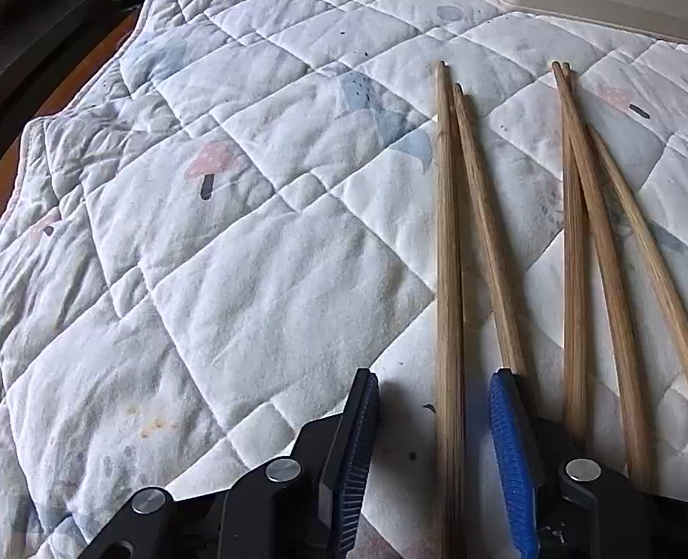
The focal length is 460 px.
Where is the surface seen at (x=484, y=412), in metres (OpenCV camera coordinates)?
(0.038, 0.038, 0.121)

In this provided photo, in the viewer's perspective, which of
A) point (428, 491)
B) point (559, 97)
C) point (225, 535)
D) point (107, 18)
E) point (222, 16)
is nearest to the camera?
point (225, 535)

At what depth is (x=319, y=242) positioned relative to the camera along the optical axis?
0.530ft

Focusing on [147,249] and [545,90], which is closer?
[147,249]

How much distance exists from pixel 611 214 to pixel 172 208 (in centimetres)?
17.8

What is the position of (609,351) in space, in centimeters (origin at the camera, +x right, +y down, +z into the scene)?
(8.3, 2.4, 12.6)

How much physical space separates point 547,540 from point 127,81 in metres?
0.313

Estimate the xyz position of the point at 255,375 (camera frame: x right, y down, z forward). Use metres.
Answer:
(-0.027, 0.029, 0.135)

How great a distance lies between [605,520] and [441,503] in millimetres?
55

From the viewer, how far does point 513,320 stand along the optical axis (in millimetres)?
132

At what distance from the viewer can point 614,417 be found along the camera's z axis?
114 mm

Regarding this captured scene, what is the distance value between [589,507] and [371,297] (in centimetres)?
9.6

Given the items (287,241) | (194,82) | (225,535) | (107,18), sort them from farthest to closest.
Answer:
1. (107,18)
2. (194,82)
3. (287,241)
4. (225,535)

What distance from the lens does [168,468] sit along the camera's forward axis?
12.0cm

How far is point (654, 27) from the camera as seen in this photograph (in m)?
0.260

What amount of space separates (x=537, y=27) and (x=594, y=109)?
0.323 feet

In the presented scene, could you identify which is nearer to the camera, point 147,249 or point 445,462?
point 445,462

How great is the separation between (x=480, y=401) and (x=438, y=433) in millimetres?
16

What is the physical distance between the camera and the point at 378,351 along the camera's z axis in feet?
0.444

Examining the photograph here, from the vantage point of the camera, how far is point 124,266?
166mm

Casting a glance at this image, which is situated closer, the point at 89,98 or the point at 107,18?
the point at 89,98

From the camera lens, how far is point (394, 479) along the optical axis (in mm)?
113

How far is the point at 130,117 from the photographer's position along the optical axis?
22.7cm
